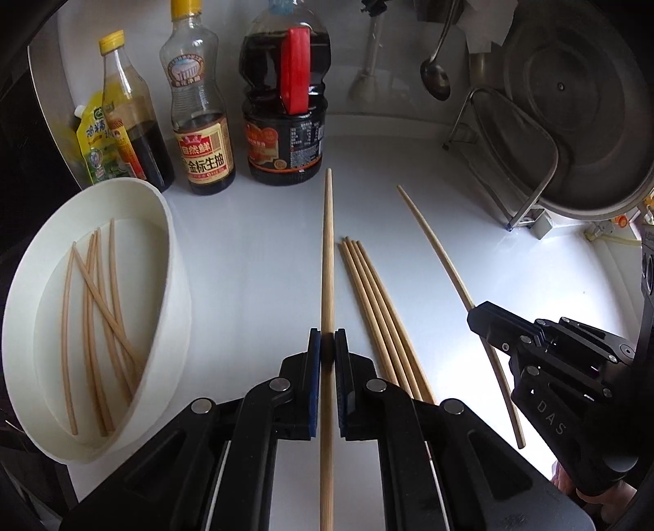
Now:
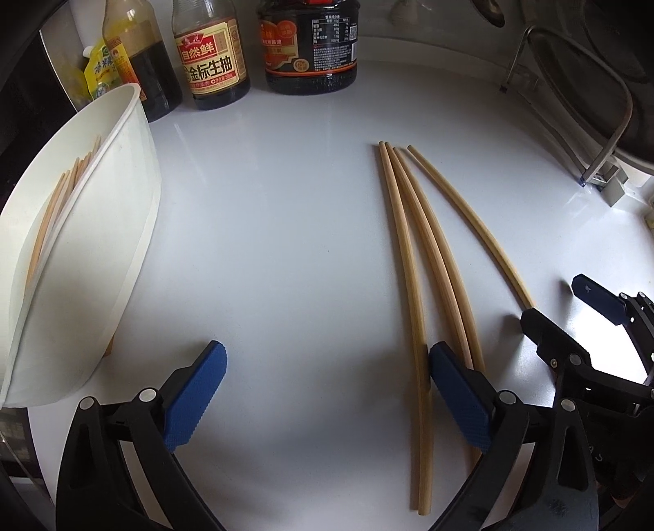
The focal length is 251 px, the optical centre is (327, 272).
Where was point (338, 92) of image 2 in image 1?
[308, 181]
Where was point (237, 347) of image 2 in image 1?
hidden
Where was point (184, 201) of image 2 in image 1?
[206, 288]
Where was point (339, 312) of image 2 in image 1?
hidden
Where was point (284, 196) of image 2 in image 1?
[282, 287]
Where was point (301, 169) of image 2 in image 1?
[290, 264]
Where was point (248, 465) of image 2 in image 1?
[285, 458]
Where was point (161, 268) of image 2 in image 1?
[202, 341]
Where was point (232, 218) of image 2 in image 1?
[248, 304]
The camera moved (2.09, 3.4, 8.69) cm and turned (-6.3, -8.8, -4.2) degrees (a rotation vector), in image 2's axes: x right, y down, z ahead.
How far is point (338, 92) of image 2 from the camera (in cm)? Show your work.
Match in image 1: (308, 181)
Lens distortion: too large to triangulate
Depth ≈ 20.9 cm
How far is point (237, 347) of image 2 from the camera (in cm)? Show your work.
Match in image 1: hidden, so can't triangulate
Depth ≈ 11.5 cm
